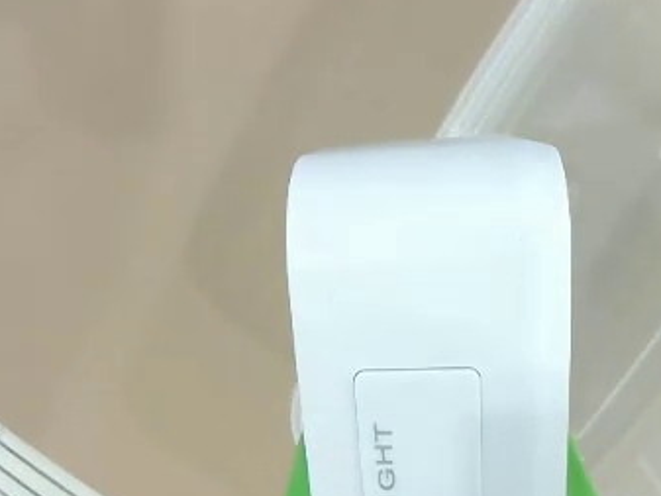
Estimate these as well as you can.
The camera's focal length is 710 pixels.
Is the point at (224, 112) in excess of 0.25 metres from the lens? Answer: yes
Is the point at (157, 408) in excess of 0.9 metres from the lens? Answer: no
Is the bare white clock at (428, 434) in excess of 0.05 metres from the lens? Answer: yes
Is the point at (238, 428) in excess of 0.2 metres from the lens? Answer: yes
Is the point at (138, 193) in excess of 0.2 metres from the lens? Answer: yes
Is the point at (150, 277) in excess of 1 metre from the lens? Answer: no
